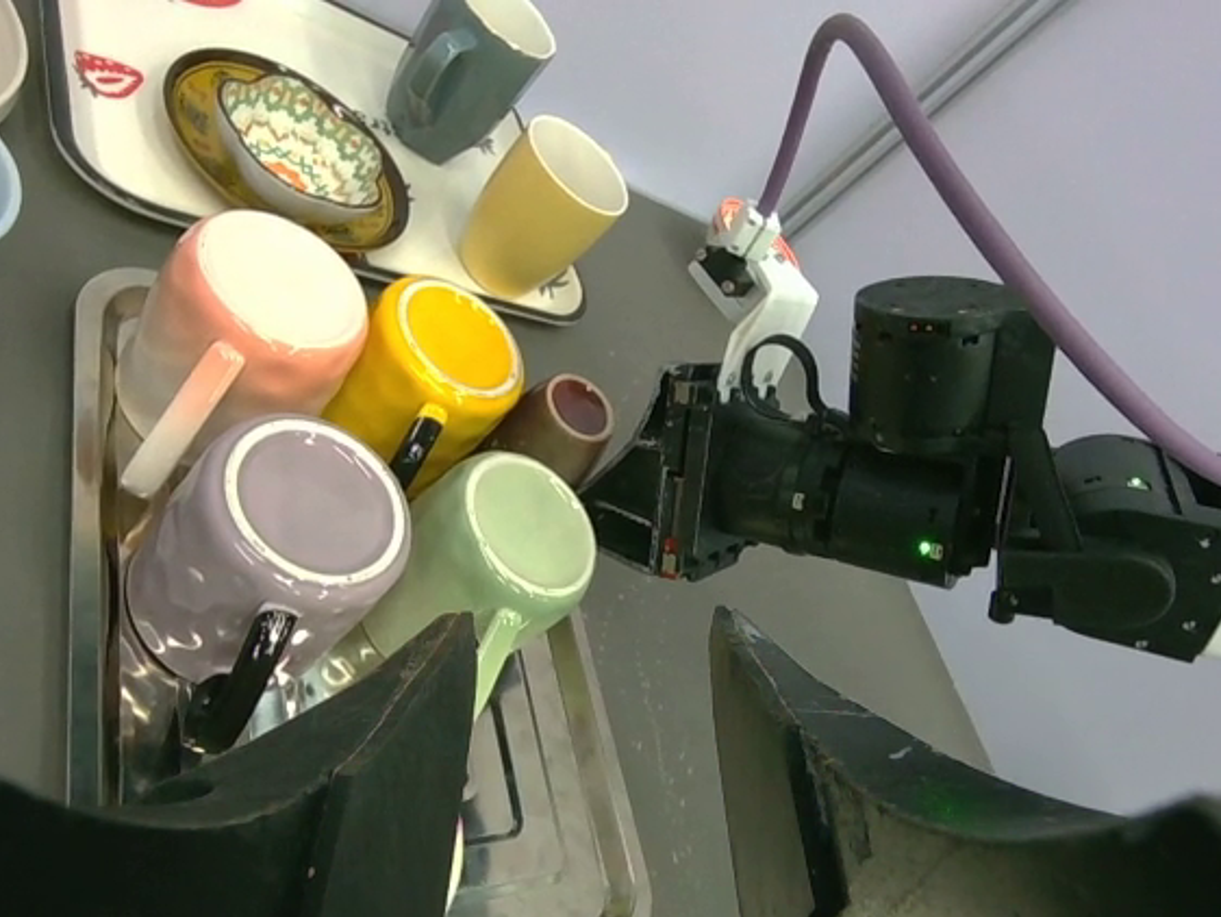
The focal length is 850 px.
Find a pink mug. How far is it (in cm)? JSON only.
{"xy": [253, 324], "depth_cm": 33.0}
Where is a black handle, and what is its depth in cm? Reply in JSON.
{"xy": [222, 700], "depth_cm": 29.5}
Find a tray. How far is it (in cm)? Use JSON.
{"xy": [552, 907], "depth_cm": 39.6}
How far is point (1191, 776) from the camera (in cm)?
69.1
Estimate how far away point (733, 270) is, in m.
0.369
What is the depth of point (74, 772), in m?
0.294
